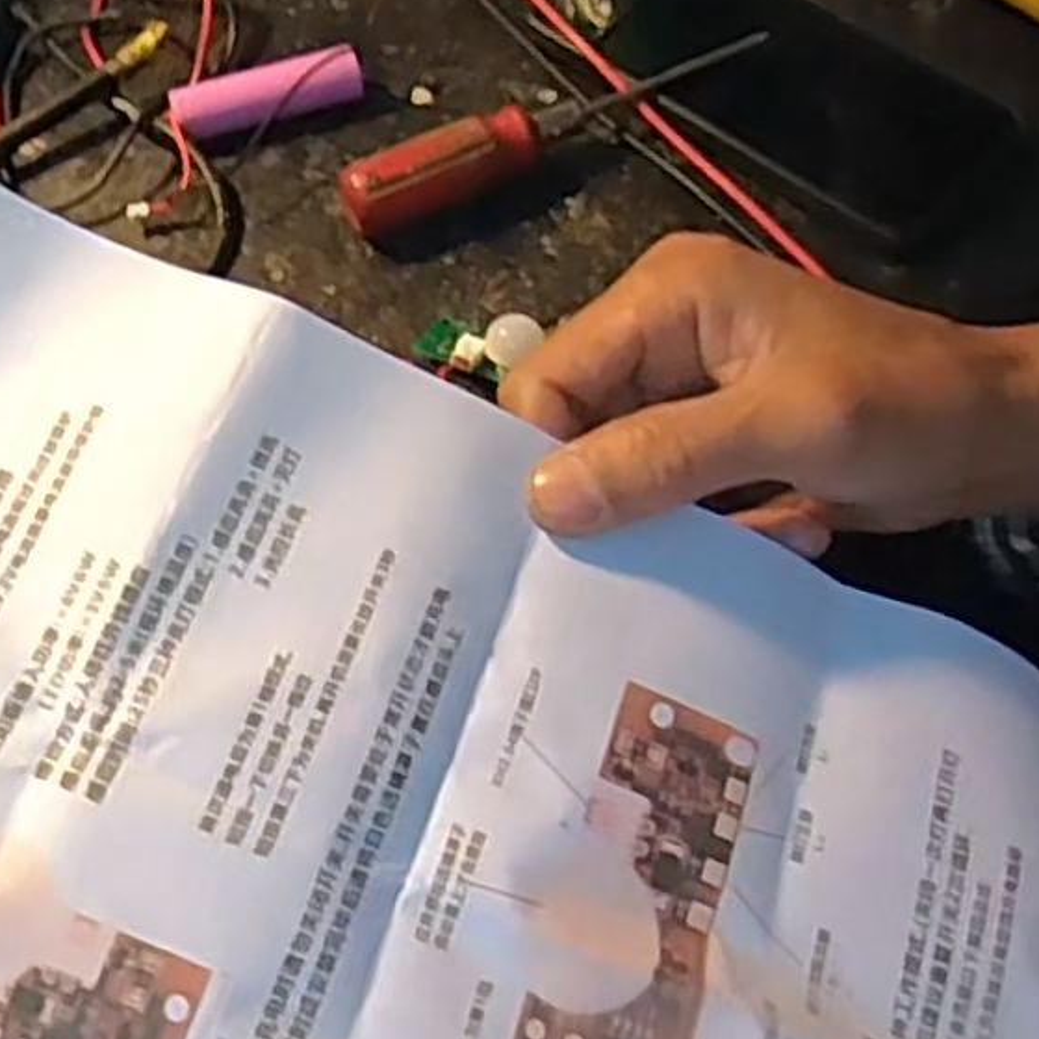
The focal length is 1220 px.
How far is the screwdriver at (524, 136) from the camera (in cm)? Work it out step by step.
Edge pixels: (356, 231), (768, 33)
Physical size parallel to the image plane ≈ 15.1 cm
Size in pixels = sqrt((768 - 356)^2 + (231 - 33)^2) = 457 px
Depth = focal length * physical size / size in pixels = 1220 * 15.1 / 457 = 40.3 cm
